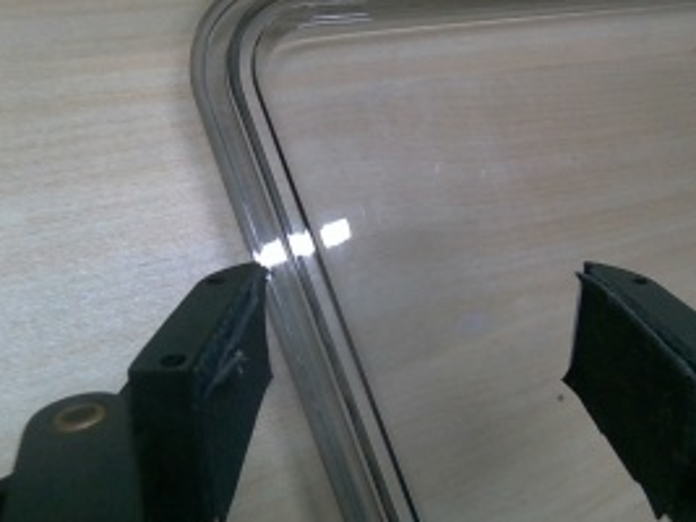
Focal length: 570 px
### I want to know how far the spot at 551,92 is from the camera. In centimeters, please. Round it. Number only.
15

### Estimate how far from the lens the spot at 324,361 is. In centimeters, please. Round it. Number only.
11

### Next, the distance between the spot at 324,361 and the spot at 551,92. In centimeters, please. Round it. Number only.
10

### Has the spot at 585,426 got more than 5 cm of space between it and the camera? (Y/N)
Y

